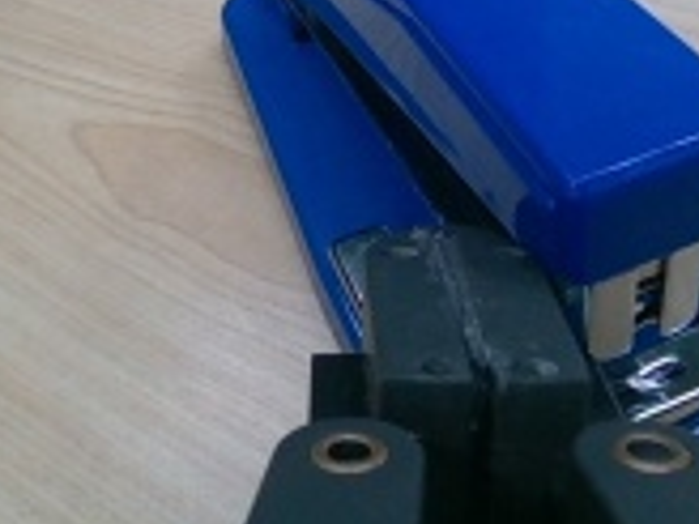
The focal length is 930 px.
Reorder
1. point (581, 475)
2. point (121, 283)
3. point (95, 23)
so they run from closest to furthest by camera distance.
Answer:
point (581, 475) → point (121, 283) → point (95, 23)

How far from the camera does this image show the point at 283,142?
0.534ft

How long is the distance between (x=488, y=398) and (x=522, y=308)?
12 millimetres

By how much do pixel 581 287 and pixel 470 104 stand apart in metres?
0.021

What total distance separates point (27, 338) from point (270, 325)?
42 mm

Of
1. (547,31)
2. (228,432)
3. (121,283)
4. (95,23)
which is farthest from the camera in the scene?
(95,23)

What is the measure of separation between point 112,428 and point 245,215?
0.152 feet

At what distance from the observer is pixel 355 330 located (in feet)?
0.394

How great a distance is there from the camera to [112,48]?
210 millimetres

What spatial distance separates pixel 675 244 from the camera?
0.083 meters

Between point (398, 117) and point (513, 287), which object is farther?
point (398, 117)

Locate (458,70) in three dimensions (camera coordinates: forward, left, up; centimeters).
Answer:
(9.4, -1.1, 1.9)

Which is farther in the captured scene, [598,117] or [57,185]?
[57,185]

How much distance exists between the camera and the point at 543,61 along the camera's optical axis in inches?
3.56

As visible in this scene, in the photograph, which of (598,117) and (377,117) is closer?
(598,117)

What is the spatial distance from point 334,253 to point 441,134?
0.032 m

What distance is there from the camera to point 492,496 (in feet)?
0.253

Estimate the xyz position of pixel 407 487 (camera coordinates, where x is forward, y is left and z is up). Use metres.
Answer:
(0.067, -0.004, -0.016)

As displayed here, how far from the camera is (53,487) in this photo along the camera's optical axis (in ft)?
0.452

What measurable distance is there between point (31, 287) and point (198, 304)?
0.105ft

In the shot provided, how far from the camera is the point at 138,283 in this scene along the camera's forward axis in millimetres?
162

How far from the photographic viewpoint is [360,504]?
0.065 meters

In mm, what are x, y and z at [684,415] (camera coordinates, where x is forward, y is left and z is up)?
(115, -42, -19)
